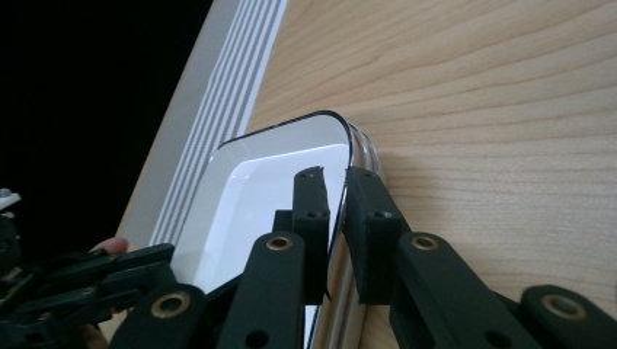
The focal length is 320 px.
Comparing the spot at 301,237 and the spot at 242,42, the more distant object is the spot at 242,42.
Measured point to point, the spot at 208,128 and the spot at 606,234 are 0.34 meters apart.
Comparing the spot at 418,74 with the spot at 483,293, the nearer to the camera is the spot at 483,293.
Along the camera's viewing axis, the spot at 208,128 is 0.35 meters out.
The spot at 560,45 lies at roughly 0.11 meters from the camera.
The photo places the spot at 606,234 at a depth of 0.08 meters.
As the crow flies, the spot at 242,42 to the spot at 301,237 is 0.36 meters.
